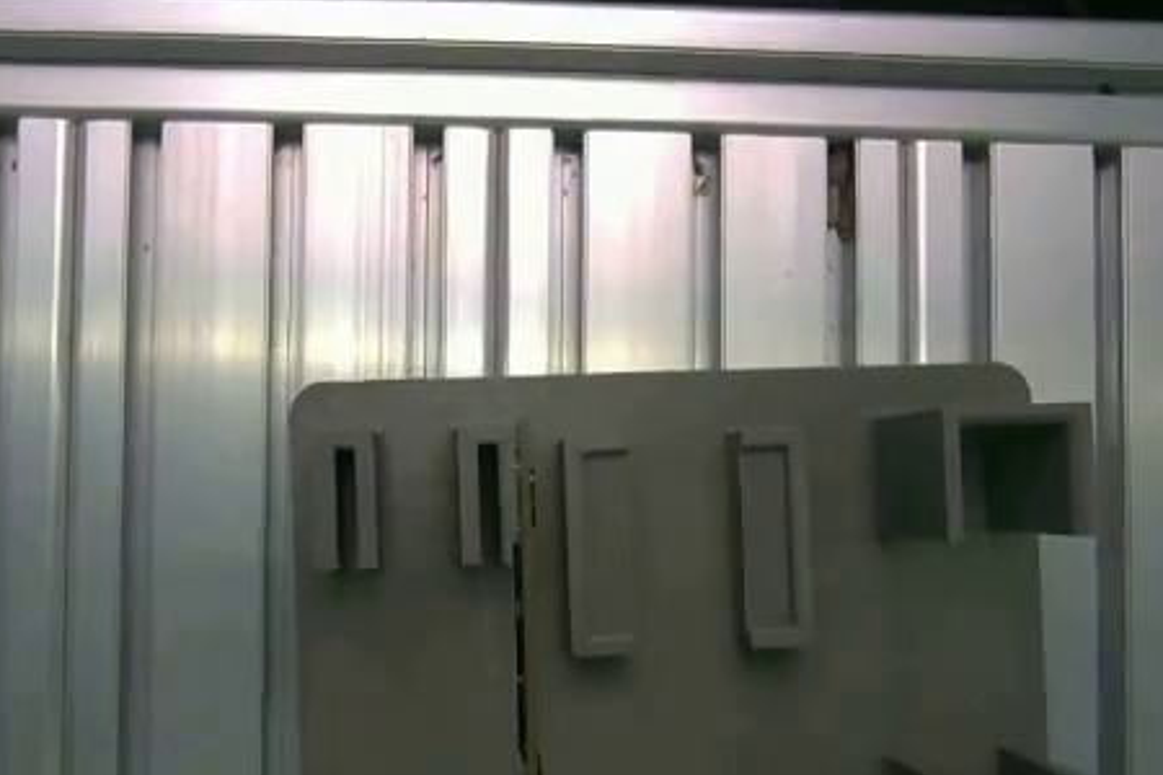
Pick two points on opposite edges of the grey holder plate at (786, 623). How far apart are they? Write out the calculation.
True size ≈ 20.3 cm
Opposite edges: (304, 703), (1040, 684)
Size in the image = sqrt((1040 - 304)^2 + (703 - 684)^2) = 736 px
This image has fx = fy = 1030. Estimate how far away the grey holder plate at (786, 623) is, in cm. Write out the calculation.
Distance from the camera = focal length * true size / size in the image = 1030 * 20.3 / 736 = 28.4 cm
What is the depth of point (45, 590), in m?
0.282
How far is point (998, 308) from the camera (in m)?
0.294
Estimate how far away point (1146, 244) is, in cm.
29.6
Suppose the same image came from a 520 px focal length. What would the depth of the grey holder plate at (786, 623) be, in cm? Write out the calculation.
Distance from the camera = focal length * true size / size in the image = 520 * 20.3 / 736 = 14.3 cm
